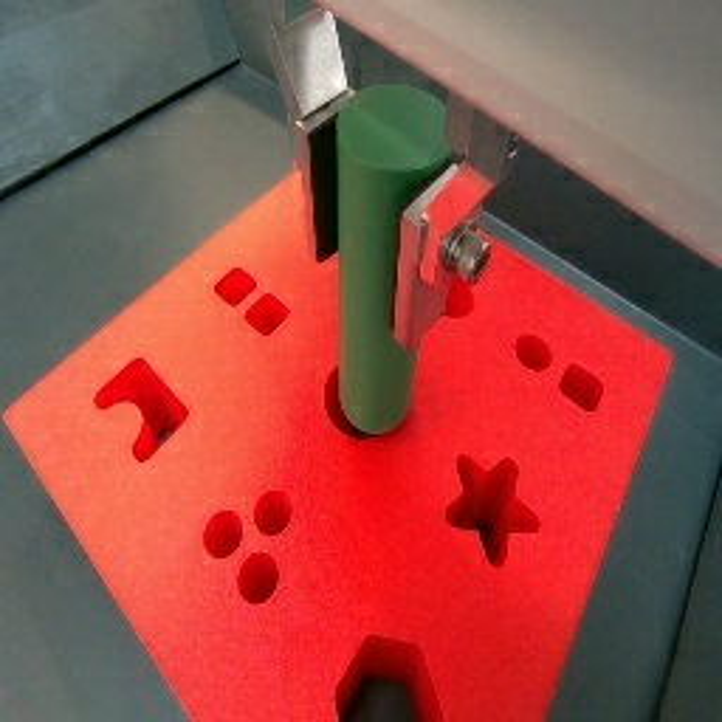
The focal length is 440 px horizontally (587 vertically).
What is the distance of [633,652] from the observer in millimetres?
198

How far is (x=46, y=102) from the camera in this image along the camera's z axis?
373 mm

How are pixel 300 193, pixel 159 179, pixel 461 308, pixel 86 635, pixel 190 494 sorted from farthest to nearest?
pixel 159 179, pixel 300 193, pixel 461 308, pixel 86 635, pixel 190 494

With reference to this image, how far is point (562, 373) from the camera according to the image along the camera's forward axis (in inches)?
8.35

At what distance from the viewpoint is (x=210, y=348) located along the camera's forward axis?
21.8 cm

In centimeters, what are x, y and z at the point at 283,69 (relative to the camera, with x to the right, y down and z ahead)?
(-1.9, -6.1, 12.1)

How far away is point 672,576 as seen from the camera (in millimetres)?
215

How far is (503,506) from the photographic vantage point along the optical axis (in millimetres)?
193

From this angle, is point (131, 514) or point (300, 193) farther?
point (300, 193)

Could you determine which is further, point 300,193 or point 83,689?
point 300,193

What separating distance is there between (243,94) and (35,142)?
185mm

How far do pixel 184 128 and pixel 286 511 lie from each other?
334 mm

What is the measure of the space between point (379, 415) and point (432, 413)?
1.34 inches

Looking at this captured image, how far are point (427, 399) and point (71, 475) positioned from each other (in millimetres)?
156

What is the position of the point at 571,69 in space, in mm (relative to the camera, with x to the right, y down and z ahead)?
(31, -31, 62)

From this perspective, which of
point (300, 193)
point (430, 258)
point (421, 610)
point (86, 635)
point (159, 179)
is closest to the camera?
point (430, 258)

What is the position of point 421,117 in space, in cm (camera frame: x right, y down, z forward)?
(1.9, -5.1, 12.2)

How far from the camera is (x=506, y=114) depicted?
0.234ft

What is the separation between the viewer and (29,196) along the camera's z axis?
0.36 m

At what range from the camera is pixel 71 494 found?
0.589 feet

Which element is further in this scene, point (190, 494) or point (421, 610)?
point (190, 494)

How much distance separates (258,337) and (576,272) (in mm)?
234

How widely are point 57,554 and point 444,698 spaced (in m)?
0.19
